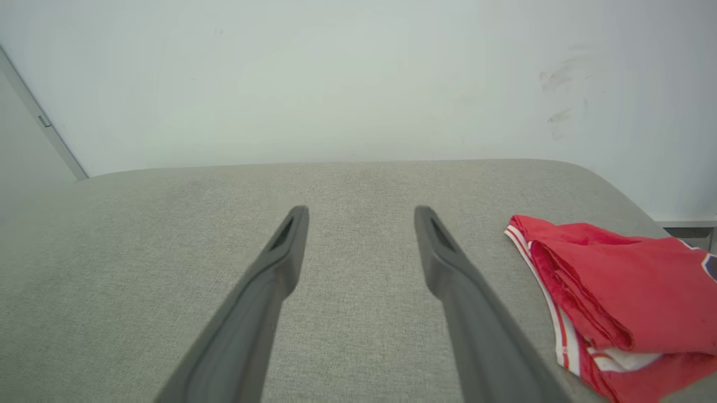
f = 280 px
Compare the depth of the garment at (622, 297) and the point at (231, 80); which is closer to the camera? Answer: garment at (622, 297)
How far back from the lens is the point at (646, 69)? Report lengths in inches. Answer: 21.3
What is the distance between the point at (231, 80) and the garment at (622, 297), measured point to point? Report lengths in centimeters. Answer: 78.0
